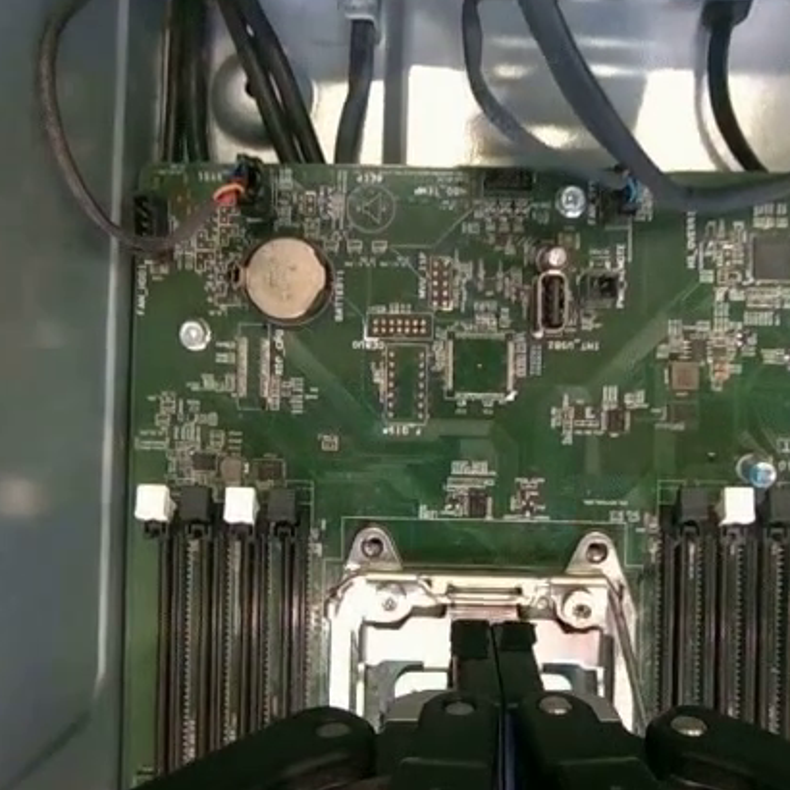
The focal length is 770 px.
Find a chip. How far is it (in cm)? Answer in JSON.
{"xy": [775, 257], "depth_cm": 19.2}
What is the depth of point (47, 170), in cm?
15.6
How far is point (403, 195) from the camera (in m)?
0.19
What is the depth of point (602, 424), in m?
0.19
